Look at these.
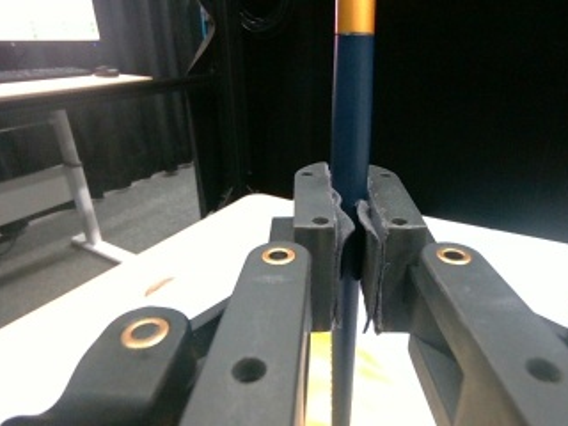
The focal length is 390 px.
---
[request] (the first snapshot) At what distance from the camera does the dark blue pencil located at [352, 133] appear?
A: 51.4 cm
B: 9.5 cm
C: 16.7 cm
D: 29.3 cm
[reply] B: 9.5 cm
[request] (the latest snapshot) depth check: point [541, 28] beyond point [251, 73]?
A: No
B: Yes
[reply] A: No
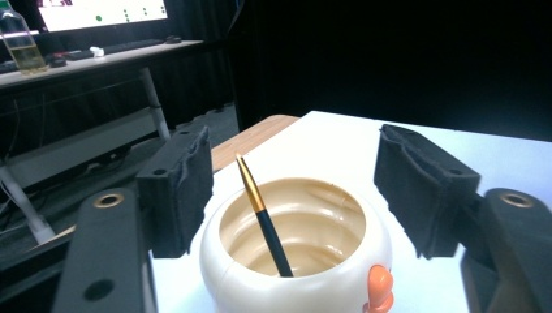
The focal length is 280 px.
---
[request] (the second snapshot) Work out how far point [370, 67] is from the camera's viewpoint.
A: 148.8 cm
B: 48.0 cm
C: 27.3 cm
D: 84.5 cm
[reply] D: 84.5 cm
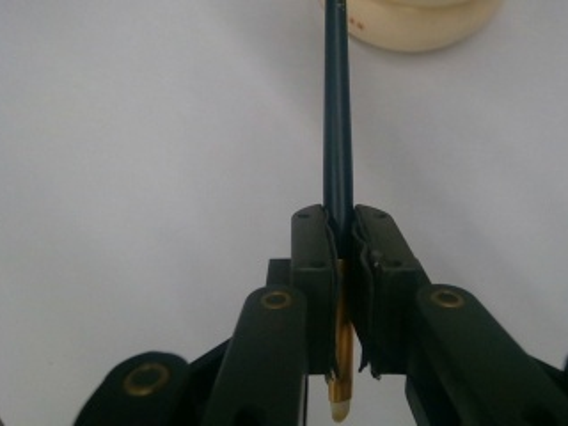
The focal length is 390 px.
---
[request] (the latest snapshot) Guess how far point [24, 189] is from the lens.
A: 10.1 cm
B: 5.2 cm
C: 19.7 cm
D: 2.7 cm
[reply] C: 19.7 cm
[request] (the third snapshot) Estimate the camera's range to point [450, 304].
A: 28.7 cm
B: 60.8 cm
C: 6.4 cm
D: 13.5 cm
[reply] C: 6.4 cm
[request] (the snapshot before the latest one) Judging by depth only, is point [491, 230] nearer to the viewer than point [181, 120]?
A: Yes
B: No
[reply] A: Yes
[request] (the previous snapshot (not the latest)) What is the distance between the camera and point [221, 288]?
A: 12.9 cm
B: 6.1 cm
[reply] A: 12.9 cm
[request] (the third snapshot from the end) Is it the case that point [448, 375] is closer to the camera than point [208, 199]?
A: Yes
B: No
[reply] A: Yes
